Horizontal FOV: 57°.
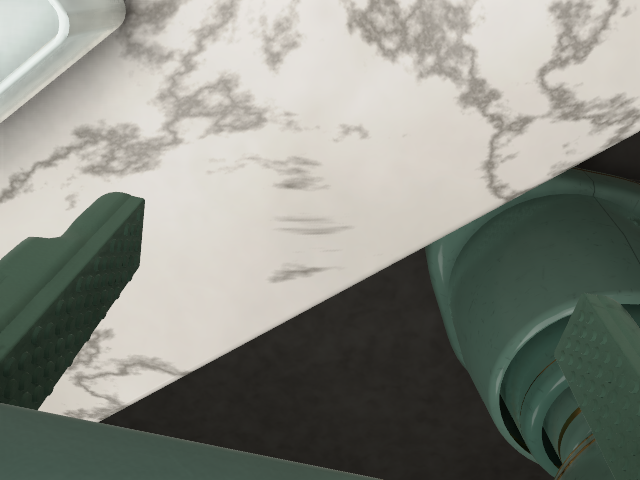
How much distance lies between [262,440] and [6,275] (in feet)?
5.238

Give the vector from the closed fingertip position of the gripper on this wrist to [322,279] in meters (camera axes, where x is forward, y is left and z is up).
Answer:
(0.333, 0.008, -0.022)

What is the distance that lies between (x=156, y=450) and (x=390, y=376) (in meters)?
1.463

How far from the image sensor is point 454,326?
40.39 inches

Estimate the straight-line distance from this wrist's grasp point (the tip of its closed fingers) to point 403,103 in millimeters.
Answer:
290

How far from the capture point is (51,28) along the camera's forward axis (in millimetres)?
410

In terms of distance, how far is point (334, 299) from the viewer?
4.569 ft

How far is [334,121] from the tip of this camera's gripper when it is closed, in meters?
0.291

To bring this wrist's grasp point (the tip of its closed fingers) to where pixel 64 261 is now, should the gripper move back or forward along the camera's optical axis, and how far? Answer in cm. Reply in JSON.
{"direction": "back", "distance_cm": 4.0}

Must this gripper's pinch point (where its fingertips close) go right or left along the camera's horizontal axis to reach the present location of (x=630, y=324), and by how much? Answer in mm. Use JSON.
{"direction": "right", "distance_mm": 62}

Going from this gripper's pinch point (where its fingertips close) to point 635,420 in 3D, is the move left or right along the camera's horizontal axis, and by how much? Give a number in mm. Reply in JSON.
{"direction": "right", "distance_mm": 53}

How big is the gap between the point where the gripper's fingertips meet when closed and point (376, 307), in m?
1.256

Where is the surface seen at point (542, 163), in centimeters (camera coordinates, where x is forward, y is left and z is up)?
(42.8, -16.1, 5.5)

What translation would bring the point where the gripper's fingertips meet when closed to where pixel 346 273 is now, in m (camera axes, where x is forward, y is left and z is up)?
(0.329, -0.012, -0.017)

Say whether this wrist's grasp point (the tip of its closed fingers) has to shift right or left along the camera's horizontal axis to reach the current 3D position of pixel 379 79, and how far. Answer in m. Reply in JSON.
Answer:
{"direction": "right", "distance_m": 0.032}

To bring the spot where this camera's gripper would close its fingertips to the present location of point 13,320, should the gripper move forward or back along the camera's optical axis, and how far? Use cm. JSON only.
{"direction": "back", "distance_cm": 5.7}

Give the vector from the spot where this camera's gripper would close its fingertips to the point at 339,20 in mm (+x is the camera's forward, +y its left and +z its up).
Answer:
(245, -3, 157)

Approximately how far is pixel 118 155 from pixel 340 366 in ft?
3.644

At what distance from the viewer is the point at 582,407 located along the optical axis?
13.8 cm

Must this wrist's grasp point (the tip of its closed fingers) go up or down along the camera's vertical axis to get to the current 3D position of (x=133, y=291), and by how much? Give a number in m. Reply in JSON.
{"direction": "down", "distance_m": 0.034}
